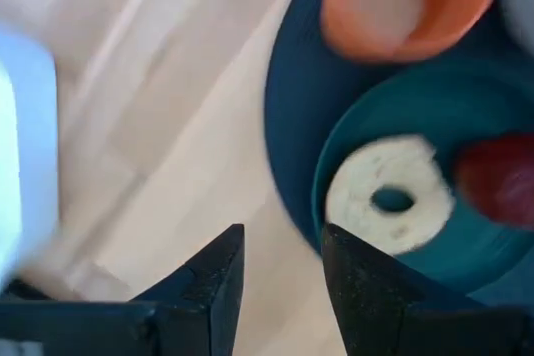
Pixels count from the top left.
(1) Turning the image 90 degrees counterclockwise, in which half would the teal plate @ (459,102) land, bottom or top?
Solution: top
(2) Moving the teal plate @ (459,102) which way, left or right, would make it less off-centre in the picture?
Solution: left
